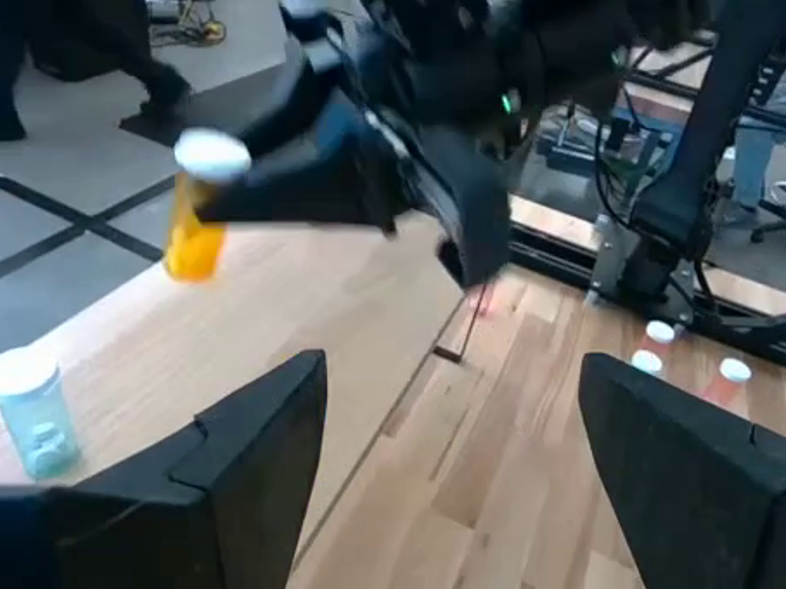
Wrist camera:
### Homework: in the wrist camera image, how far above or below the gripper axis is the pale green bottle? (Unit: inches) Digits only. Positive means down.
+3.1

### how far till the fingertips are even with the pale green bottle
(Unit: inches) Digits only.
4.1

